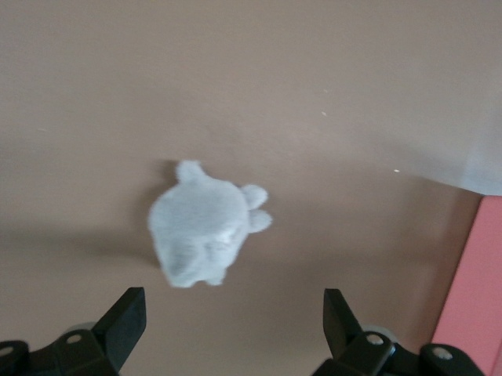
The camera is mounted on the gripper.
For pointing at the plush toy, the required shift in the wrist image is up.
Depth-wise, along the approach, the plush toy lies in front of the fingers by 70 mm.
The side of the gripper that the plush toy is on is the left.
